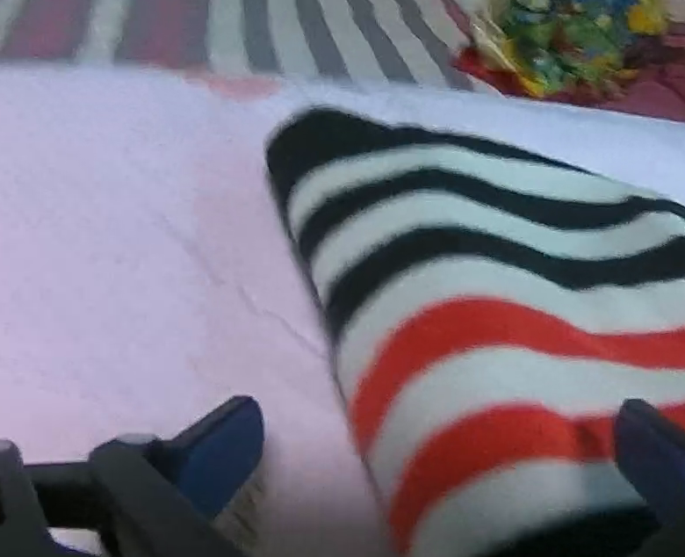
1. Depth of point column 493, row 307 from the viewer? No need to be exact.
around 0.18 meters
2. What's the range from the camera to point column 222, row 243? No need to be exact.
around 0.25 meters
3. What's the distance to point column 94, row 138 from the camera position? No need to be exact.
around 0.28 meters
